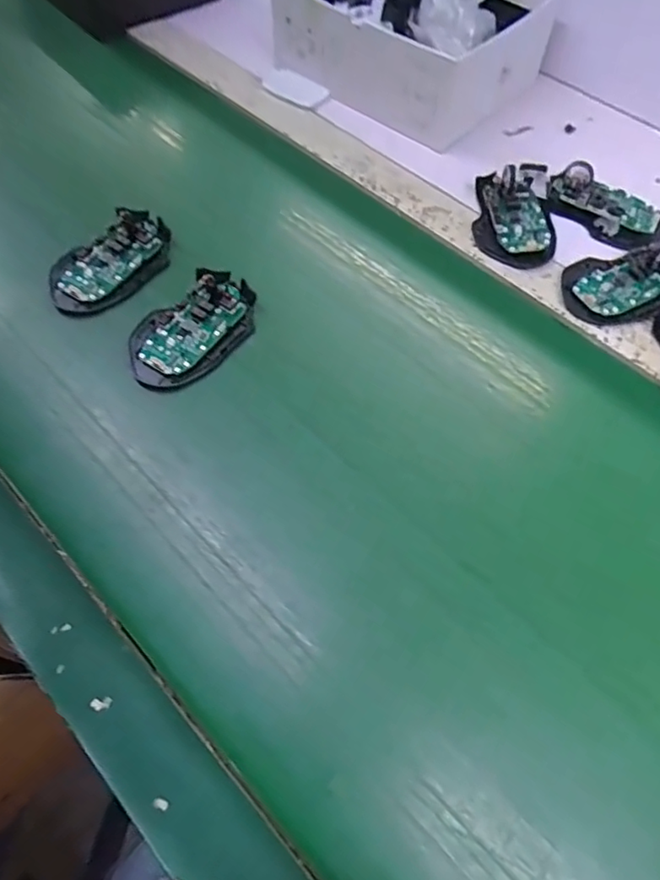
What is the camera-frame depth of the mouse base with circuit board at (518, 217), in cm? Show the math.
Edge pixels: (514, 165), (515, 268)
Real span parallel to the image plane: about 9.4 cm
Span in the image = sqrt((515 - 514)^2 + (268 - 165)^2) = 103 px
Focal length: about 580 px
Distance from the camera = focal length * real span / span in the image = 580 * 9.4 / 103 = 52.9 cm
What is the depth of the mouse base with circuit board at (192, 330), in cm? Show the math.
Edge pixels: (138, 383), (247, 283)
Real span parallel to the image plane: about 11.7 cm
Span in the image = sqrt((247 - 138)^2 + (383 - 283)^2) = 148 px
Distance from the camera = focal length * real span / span in the image = 580 * 11.7 / 148 = 45.9 cm
